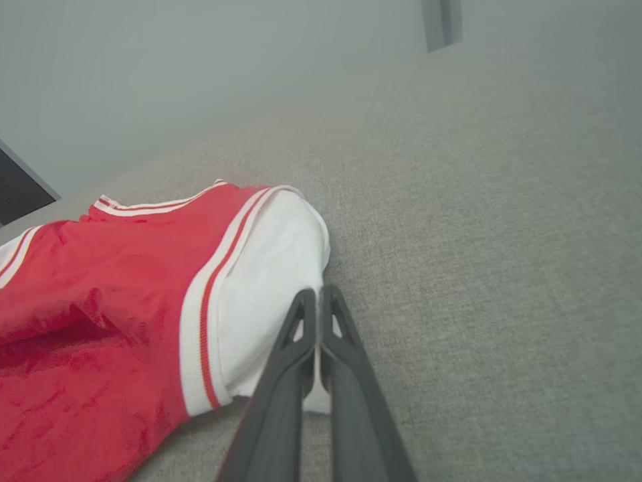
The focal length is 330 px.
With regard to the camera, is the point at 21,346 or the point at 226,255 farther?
the point at 21,346

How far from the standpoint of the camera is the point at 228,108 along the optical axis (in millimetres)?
720

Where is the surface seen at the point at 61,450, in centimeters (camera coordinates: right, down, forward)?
(-12.0, 9.6, 13.7)

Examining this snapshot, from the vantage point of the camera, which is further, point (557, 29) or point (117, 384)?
point (557, 29)

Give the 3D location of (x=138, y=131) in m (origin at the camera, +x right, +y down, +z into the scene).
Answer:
(-0.415, -0.247, 0.754)

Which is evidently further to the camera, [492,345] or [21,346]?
[21,346]

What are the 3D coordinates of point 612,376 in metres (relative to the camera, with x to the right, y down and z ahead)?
(0.099, 0.046, 0.107)

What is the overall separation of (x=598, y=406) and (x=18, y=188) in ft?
6.677

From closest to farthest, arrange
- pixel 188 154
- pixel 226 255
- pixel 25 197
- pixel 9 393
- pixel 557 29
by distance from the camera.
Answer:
1. pixel 226 255
2. pixel 9 393
3. pixel 557 29
4. pixel 188 154
5. pixel 25 197

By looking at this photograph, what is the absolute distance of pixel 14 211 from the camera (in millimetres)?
1385

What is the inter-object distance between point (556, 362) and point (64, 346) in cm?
25.2

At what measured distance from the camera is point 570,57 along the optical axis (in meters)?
0.261

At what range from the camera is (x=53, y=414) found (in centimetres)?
15.3

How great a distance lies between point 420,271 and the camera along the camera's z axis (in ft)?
0.524

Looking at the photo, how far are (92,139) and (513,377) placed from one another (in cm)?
93.0

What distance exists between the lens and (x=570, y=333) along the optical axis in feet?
0.398

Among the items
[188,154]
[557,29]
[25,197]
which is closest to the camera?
[557,29]

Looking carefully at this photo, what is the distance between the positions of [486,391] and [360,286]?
70mm

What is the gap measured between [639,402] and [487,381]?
4.5cm

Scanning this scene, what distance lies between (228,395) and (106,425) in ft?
0.231

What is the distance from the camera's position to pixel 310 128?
314mm

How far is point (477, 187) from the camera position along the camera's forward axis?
0.187m

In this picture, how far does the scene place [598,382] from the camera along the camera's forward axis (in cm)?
10.8
